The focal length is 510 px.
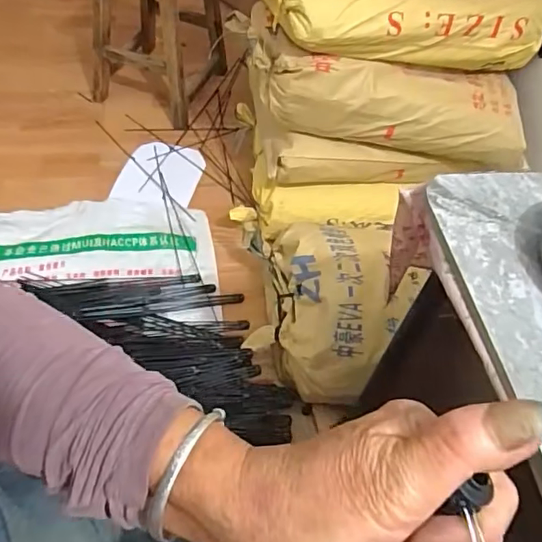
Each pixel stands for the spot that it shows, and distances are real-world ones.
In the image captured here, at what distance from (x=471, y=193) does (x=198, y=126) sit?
4.460 ft

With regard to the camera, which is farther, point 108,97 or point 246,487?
point 108,97

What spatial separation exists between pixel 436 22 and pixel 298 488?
41.49 inches

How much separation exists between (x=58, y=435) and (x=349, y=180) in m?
1.091

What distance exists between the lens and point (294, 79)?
3.445 ft

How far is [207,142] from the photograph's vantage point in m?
1.607

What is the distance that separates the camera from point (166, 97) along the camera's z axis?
1.760 m

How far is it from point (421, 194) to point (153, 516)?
1.174ft

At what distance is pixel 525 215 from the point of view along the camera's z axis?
450 millimetres

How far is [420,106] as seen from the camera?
1.097 m

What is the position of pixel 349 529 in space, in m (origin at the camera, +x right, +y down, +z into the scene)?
(0.027, 0.089, 0.194)

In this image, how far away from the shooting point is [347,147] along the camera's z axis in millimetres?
1191

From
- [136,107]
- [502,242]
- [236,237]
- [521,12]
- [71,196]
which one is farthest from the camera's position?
[136,107]

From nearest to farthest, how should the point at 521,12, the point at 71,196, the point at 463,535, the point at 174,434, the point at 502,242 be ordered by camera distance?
1. the point at 463,535
2. the point at 174,434
3. the point at 502,242
4. the point at 521,12
5. the point at 71,196

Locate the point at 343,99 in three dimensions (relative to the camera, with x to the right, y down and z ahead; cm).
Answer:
(15.6, -37.6, 106.8)

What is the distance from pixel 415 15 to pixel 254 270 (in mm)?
699

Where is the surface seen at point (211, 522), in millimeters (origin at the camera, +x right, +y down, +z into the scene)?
(-24, 98, 219)

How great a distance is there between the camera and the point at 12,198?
5.002ft

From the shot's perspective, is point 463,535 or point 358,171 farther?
point 358,171

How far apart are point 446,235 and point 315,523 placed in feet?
0.954

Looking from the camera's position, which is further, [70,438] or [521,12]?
[521,12]

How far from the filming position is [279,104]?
3.604ft

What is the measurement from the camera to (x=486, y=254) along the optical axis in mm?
421
